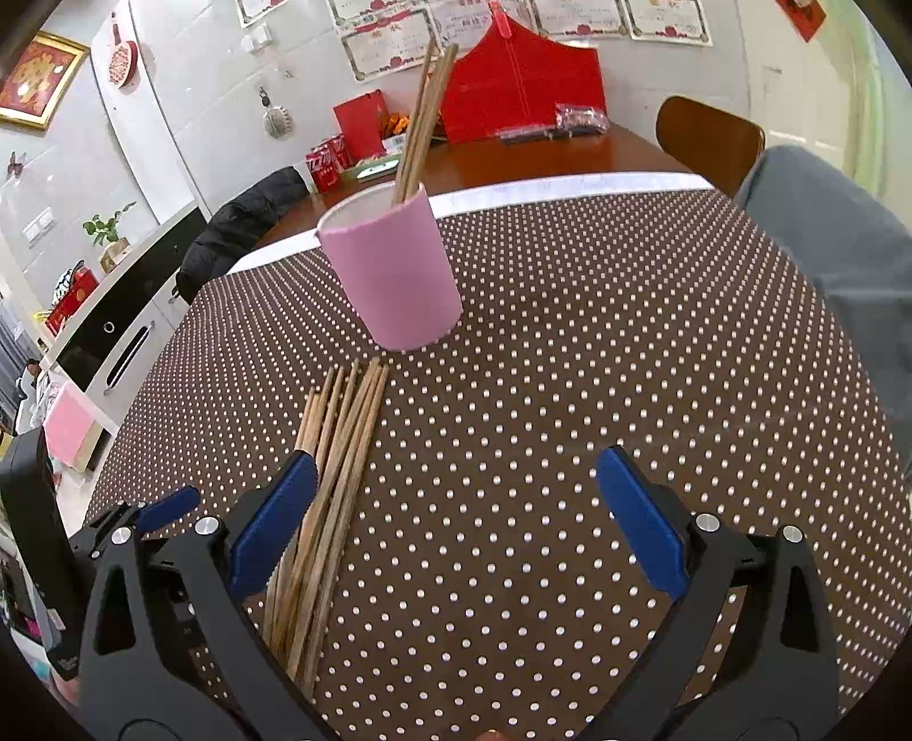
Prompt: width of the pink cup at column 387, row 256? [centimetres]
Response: Approximately 7.7 centimetres.

